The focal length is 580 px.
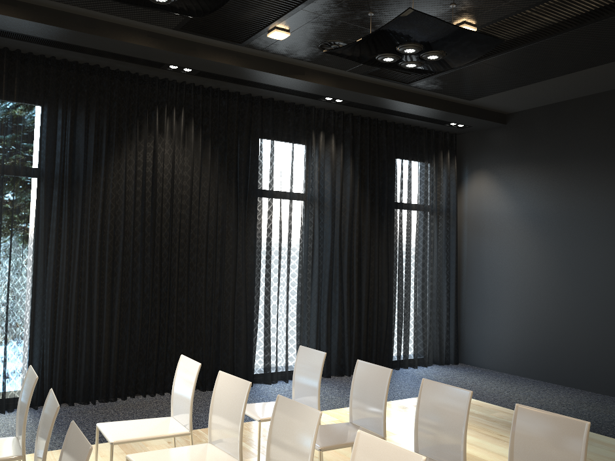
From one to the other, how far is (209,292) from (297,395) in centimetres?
250

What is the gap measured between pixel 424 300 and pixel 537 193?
2.12 metres

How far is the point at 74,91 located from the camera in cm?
581

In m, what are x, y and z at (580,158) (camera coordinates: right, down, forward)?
(3.45, -0.91, 7.36)

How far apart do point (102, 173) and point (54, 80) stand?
102 cm

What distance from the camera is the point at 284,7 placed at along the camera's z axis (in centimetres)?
496

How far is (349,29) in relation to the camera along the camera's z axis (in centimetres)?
537

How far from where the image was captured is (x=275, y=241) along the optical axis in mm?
7062

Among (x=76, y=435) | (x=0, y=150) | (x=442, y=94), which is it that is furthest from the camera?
(x=442, y=94)

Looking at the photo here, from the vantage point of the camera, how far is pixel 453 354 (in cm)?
859

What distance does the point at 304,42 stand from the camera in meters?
5.72

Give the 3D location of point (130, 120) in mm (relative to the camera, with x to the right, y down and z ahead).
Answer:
(-1903, -1182, 6202)

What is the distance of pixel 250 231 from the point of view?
697 centimetres

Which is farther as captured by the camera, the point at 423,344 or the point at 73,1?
the point at 423,344

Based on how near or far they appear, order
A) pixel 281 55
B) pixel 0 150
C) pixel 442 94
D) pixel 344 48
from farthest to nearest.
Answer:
1. pixel 442 94
2. pixel 281 55
3. pixel 0 150
4. pixel 344 48

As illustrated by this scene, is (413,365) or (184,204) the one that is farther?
(413,365)

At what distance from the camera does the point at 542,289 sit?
7.74 m

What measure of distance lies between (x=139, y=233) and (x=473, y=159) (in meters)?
5.19

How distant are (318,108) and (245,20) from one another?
7.71 ft

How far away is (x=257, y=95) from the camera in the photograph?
7.11m

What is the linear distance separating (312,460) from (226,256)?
4.39 m

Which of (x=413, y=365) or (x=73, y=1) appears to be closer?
(x=73, y=1)

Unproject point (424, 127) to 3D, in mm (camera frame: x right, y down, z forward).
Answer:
(1730, -1533, 8601)
